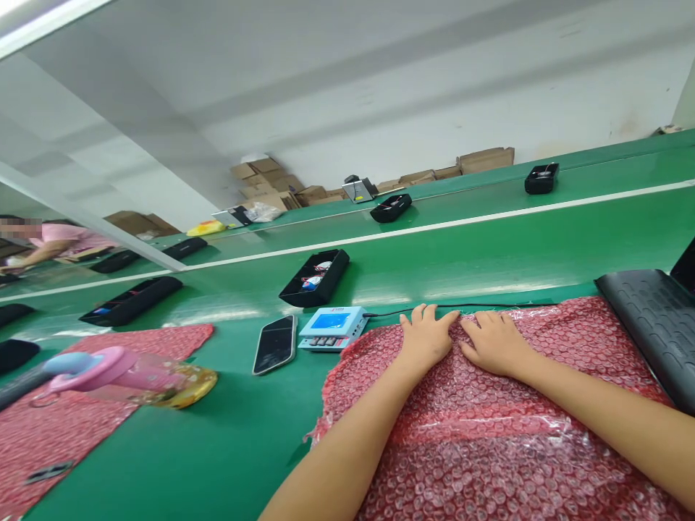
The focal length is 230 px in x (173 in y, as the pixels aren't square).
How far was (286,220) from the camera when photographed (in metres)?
1.829

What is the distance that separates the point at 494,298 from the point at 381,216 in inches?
28.29

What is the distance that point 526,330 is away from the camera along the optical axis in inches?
11.06

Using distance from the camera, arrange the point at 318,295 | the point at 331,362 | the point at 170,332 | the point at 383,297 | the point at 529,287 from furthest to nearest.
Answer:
the point at 170,332 > the point at 318,295 > the point at 383,297 > the point at 331,362 > the point at 529,287

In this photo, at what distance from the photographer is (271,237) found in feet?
6.483

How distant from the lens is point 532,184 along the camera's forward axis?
25.22 inches

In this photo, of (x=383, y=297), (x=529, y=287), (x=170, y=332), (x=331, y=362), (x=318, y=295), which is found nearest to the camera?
(x=529, y=287)

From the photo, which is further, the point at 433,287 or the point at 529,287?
the point at 433,287

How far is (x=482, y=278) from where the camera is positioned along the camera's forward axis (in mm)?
432

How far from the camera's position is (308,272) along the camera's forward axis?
73.9 centimetres

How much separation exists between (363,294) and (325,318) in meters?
0.138

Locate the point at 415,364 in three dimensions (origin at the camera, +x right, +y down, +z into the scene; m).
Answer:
(0.085, 0.183, 0.296)

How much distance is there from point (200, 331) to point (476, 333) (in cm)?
72.8

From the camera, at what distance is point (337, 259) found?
2.387ft

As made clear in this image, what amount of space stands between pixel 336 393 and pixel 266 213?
5.769 feet

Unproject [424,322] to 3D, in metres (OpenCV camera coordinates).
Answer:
(0.118, 0.134, 0.357)

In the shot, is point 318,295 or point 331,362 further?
point 318,295

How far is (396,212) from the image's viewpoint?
0.976 meters

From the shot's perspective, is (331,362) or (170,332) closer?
(331,362)

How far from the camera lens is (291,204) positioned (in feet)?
11.748

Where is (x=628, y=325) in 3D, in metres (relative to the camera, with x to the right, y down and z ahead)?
(0.340, 0.115, 0.178)

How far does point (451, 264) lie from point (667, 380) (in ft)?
1.429

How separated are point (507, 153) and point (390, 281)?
2.934 m
